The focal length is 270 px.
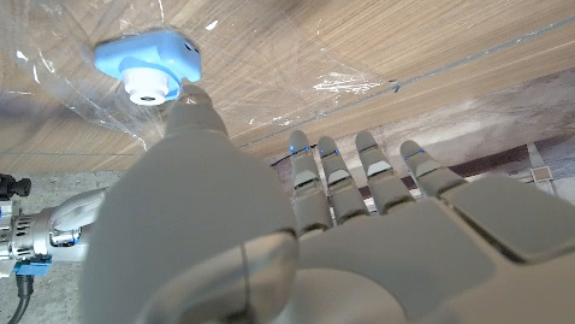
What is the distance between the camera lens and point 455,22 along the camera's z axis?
0.275 m

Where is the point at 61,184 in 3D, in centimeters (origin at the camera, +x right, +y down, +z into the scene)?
(-59.9, 5.4, 77.3)

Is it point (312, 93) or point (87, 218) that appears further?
point (312, 93)

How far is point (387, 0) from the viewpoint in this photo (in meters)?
0.230

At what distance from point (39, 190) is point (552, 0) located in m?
1.056

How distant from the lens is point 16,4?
0.644 feet

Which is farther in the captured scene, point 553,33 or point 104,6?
point 553,33

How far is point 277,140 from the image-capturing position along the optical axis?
0.740 meters

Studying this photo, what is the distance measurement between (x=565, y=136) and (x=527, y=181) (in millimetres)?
99

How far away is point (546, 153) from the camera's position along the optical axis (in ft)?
1.574

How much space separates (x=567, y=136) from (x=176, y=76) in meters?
0.664

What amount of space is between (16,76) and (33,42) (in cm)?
7.5

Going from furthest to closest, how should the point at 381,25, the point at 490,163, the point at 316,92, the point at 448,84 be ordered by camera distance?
the point at 490,163
the point at 448,84
the point at 316,92
the point at 381,25

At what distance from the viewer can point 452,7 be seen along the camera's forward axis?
0.251 m

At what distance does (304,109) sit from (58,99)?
349mm

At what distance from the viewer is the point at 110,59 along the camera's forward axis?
0.828ft

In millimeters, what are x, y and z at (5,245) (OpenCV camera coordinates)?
(-276, 74, 291)

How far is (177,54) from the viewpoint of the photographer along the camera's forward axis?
24.2 cm

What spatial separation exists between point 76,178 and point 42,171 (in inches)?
3.12

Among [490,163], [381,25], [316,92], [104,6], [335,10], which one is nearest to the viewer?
[104,6]

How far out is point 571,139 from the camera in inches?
17.99

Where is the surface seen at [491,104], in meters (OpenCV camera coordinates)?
(0.455, -0.118, 0.556)

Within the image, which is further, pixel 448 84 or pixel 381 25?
pixel 448 84
